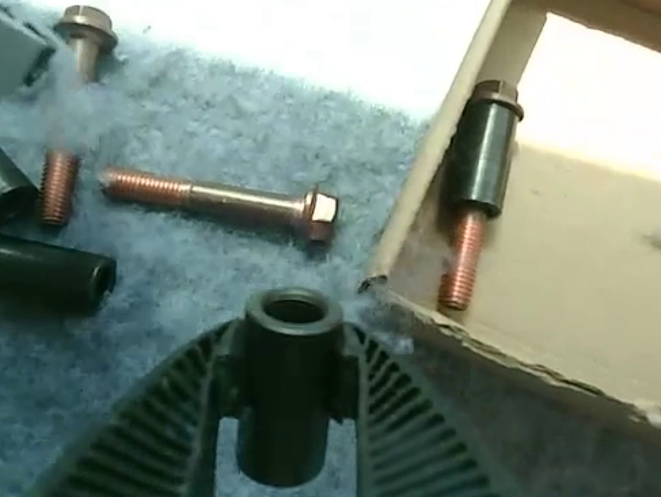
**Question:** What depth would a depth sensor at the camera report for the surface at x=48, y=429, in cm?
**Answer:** approximately 17.4 centimetres

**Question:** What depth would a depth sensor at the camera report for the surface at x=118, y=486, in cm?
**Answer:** approximately 8.3 centimetres

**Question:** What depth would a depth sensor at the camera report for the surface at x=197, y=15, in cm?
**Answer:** approximately 21.4 centimetres

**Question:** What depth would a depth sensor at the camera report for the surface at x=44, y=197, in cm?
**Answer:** approximately 18.6 centimetres

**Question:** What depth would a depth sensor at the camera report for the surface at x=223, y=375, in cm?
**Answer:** approximately 11.1 centimetres

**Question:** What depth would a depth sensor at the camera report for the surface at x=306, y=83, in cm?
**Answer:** approximately 21.0 centimetres

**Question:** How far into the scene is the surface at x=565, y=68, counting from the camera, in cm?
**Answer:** approximately 21.7 centimetres

